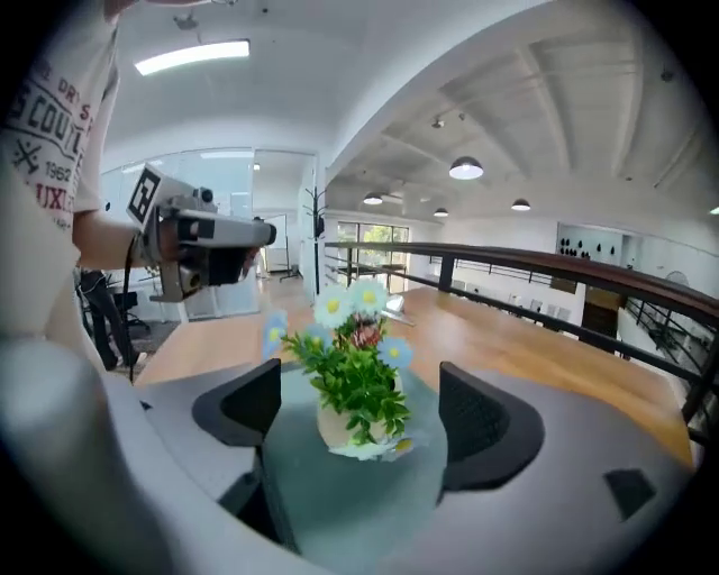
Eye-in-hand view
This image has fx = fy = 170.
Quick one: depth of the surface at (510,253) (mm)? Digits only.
547
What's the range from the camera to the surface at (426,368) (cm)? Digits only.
28.3
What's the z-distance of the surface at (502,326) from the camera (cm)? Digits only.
42.0
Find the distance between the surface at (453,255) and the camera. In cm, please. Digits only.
80.0
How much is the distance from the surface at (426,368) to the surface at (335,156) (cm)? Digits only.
263.9
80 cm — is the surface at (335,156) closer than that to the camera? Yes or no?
No
